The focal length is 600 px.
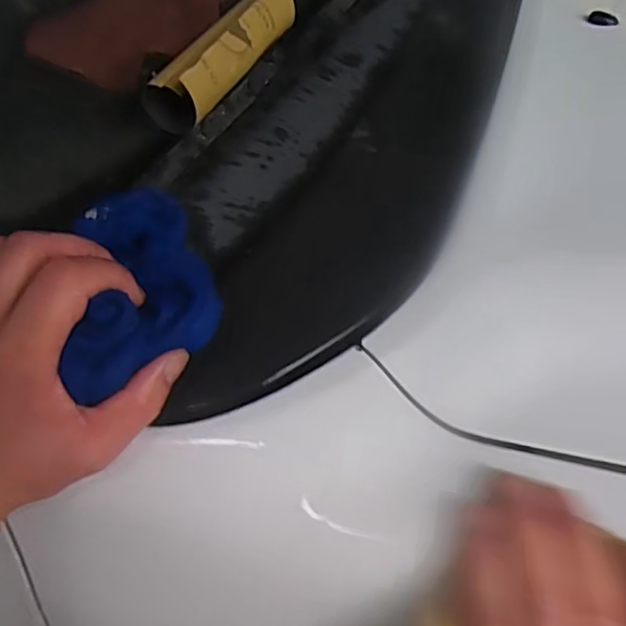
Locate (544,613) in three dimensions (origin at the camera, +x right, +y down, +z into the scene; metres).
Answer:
(0.094, 0.122, 0.246)

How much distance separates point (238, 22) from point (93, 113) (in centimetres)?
11.8

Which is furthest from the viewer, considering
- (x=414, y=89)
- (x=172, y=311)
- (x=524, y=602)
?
(x=414, y=89)

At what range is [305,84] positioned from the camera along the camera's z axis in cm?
47.5

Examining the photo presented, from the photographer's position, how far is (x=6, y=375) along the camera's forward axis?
0.255m

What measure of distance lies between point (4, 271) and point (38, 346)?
0.041m

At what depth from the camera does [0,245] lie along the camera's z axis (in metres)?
0.278

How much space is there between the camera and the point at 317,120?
1.492 ft

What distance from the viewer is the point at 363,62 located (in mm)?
508

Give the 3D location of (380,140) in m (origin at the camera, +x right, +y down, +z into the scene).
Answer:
(0.047, -0.122, 0.425)

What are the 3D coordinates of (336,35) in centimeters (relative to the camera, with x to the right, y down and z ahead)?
(2.0, -23.7, 51.5)

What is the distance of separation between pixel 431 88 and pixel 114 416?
346 millimetres

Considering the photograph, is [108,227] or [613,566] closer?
[613,566]

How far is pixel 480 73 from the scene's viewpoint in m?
0.478

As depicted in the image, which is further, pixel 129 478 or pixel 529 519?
pixel 129 478

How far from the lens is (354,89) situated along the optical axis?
0.483 metres

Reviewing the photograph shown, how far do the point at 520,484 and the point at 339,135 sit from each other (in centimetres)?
27.4

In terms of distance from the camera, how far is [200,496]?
0.302 meters

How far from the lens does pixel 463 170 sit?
0.404m

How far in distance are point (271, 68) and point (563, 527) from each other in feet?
1.171

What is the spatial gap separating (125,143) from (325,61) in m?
0.187

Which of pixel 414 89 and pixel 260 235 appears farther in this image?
pixel 414 89

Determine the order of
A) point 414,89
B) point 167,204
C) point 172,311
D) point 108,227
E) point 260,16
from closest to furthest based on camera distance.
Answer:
point 172,311
point 108,227
point 167,204
point 260,16
point 414,89
